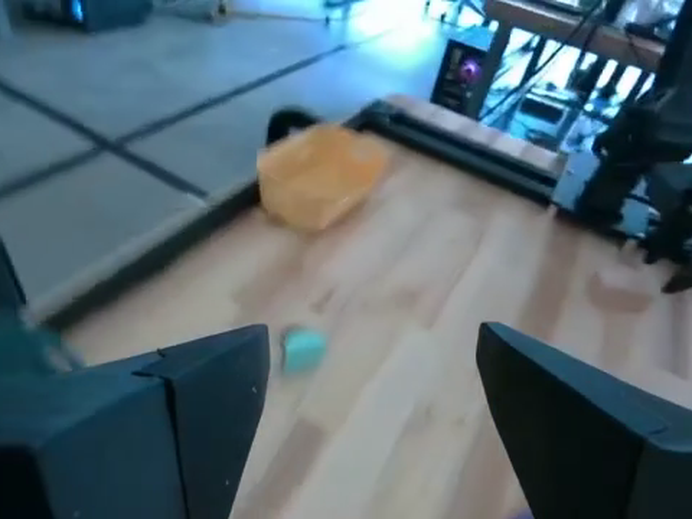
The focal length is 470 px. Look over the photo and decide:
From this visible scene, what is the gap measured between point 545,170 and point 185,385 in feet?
2.465

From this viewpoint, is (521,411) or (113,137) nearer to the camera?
(521,411)

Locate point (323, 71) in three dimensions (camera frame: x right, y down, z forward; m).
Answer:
(-0.152, -1.254, 3.115)

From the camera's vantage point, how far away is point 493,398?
0.320 ft

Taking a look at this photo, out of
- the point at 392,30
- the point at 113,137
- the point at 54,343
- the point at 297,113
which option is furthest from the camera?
the point at 392,30

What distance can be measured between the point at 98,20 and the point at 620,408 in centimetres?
357.4

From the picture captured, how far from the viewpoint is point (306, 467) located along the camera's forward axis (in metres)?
0.338

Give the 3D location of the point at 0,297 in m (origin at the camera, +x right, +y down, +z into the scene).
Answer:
(-0.591, 0.065, 0.771)

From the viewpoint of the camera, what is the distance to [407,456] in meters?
0.360

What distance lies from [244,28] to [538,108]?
7.104 feet

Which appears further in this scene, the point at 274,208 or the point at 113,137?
the point at 113,137

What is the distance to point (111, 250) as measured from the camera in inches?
61.61

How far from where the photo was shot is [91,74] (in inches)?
98.32

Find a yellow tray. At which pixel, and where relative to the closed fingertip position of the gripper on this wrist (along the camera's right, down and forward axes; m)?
(322, 172), offset (-0.038, -0.135, 0.506)

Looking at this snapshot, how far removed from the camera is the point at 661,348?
0.502m

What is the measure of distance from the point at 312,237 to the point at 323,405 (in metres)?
0.212

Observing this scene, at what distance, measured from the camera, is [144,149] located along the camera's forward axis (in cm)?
205.9

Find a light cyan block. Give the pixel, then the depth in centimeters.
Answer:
(303, 346), 38.2 centimeters

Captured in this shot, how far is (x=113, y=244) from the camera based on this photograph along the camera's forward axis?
1586mm
